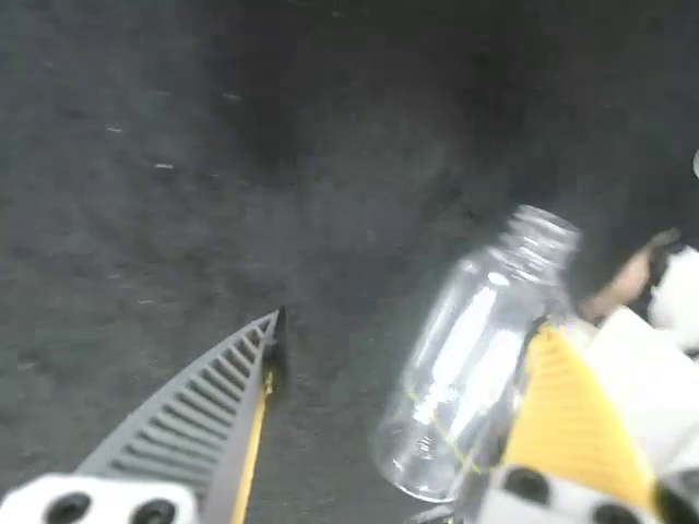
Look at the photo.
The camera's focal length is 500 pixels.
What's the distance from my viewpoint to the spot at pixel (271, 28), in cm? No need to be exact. 14 cm
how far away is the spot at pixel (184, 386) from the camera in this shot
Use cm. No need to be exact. 10 cm
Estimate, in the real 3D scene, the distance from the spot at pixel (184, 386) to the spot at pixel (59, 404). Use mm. 112 mm
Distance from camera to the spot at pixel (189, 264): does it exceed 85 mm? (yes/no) Yes
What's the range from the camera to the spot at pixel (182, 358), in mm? 181 mm
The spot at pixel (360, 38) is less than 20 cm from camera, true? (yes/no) Yes
